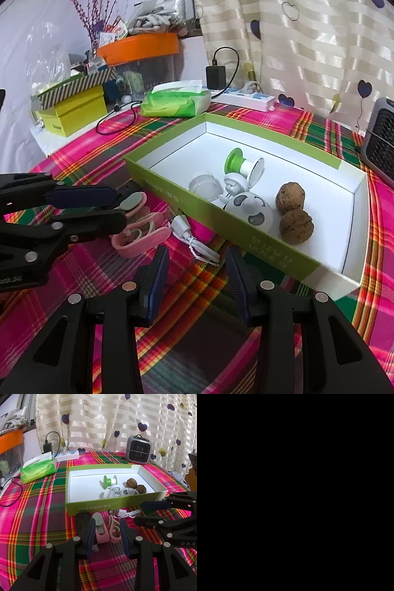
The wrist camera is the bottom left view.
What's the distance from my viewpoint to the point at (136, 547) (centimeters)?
6.5 cm

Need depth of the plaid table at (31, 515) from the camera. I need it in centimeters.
16.0 cm

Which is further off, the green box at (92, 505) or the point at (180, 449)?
The point at (180, 449)

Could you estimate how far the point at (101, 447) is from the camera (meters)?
0.513 m

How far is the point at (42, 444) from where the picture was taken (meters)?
0.400 m

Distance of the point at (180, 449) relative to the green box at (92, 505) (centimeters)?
95.6 cm

